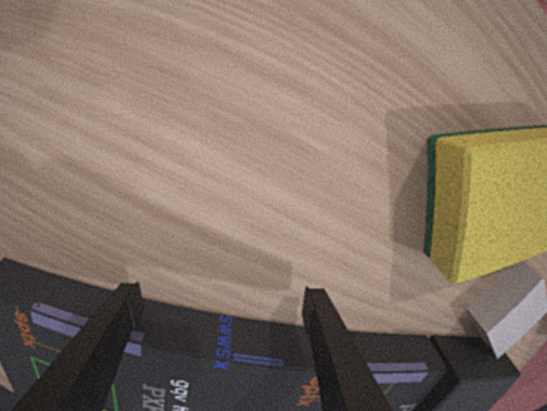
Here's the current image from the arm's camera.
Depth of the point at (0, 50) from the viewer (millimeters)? 86 millimeters
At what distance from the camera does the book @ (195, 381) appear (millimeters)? 117 millimeters
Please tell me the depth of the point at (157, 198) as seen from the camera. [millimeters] 117 millimeters
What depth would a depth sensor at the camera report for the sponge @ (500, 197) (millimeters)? 98 millimeters
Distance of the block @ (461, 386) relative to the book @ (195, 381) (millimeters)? 134 millimeters
